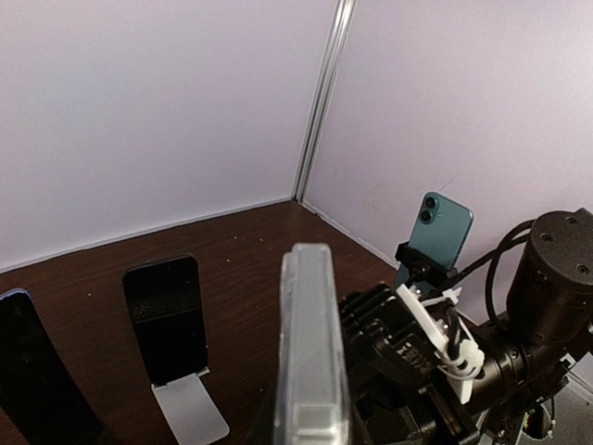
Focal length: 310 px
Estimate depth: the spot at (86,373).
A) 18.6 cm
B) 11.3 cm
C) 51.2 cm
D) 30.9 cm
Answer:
D) 30.9 cm
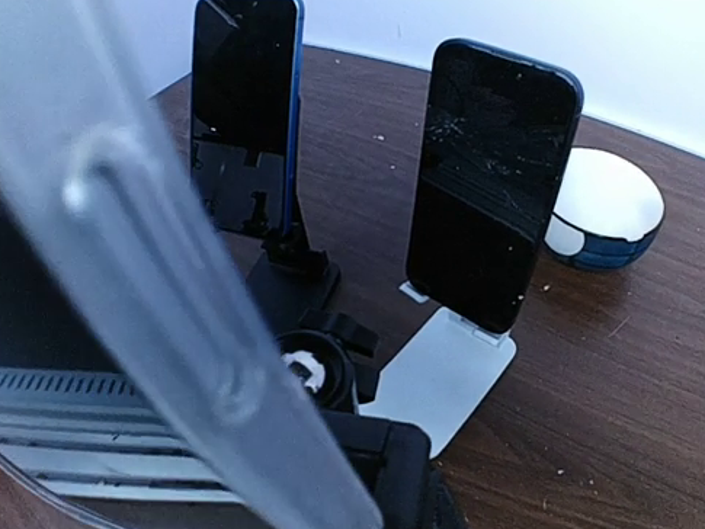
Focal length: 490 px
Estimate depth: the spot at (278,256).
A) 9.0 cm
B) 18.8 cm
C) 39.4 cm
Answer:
C) 39.4 cm
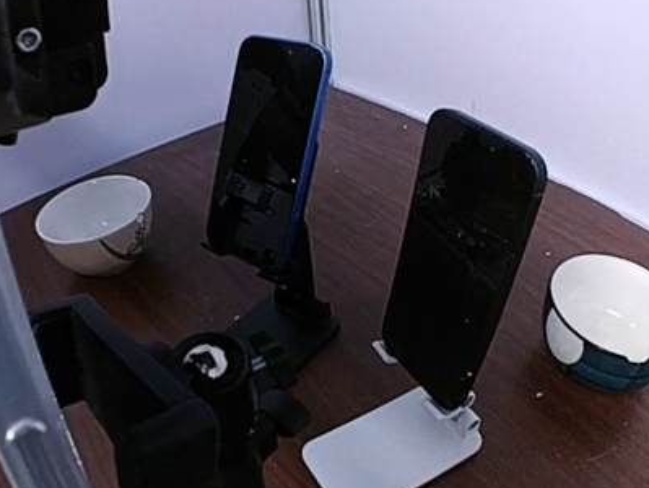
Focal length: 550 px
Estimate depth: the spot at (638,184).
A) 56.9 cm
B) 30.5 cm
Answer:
A) 56.9 cm
